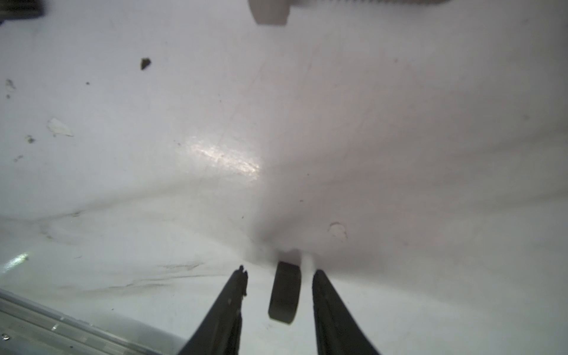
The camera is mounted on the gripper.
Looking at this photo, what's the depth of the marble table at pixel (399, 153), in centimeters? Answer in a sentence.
The marble table at pixel (399, 153) sits 7.1 cm from the camera.
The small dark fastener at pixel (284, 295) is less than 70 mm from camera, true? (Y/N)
N
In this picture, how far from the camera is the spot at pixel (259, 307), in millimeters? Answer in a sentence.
From the viewpoint of this photo, the spot at pixel (259, 307) is 122 mm away.
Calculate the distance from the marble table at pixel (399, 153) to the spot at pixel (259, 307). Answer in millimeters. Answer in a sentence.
The vector from the marble table at pixel (399, 153) to the spot at pixel (259, 307) has a length of 113 mm.
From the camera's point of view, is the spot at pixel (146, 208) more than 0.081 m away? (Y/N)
Y
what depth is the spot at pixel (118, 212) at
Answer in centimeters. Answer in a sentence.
Seen from the camera, the spot at pixel (118, 212) lies at a depth of 10.9 cm.
